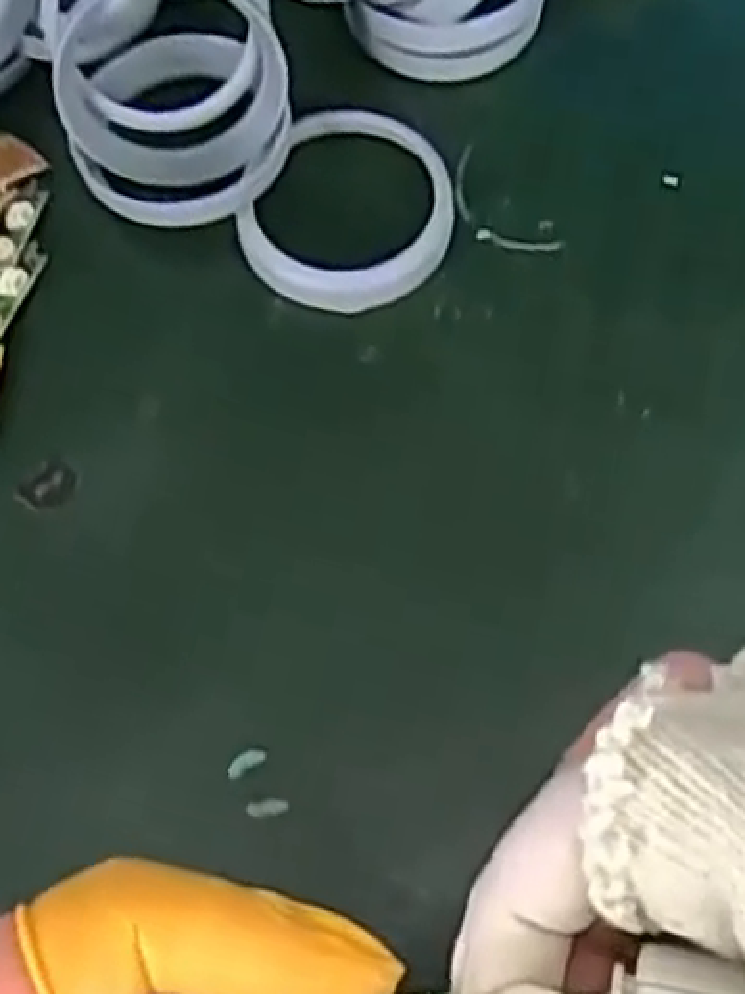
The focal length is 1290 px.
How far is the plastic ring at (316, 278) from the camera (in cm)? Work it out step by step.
Edges: (234, 216), (455, 216)
Actual size ≈ 6.0 cm
Size in pixels = 455 − 234 = 221 px
Distance = focal length × actual size / size in pixels = 1290 × 6.0 / 221 = 35.0 cm
